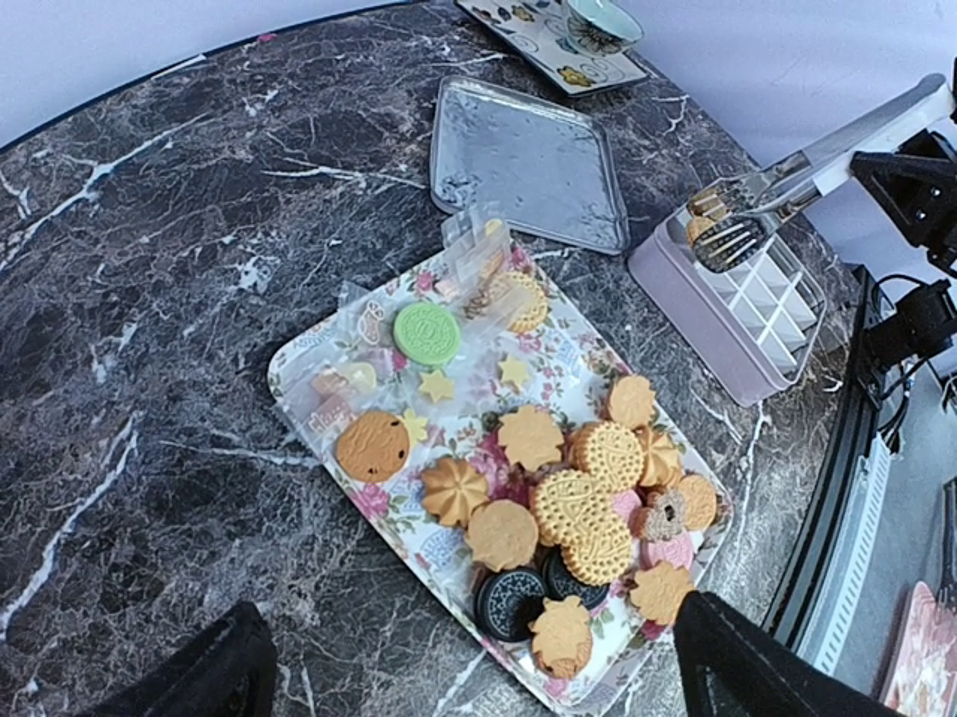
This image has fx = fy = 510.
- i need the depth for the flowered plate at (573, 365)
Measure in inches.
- 14.5 inches.
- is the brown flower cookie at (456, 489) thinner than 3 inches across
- Yes.
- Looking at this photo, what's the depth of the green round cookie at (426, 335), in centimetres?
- 32.8 centimetres.
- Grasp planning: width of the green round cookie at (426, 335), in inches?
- 1.7 inches.
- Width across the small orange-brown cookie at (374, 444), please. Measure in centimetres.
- 4.2 centimetres.
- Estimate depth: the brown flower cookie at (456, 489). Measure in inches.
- 11.3 inches.
